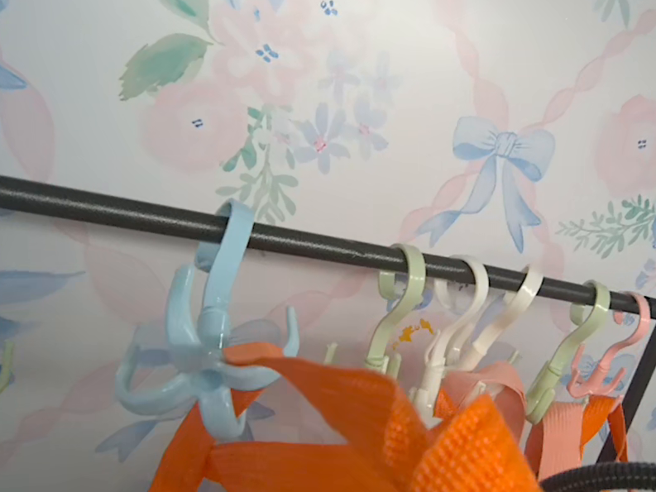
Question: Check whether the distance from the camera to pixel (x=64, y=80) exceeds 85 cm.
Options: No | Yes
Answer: No

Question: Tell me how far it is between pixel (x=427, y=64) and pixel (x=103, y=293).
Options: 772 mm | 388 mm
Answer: 388 mm

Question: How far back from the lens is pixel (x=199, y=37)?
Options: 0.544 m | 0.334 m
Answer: 0.544 m

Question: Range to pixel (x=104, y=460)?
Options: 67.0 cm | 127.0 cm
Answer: 67.0 cm

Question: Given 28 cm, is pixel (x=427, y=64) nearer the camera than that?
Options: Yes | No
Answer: No

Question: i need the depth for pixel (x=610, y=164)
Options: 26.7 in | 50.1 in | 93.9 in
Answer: 26.7 in

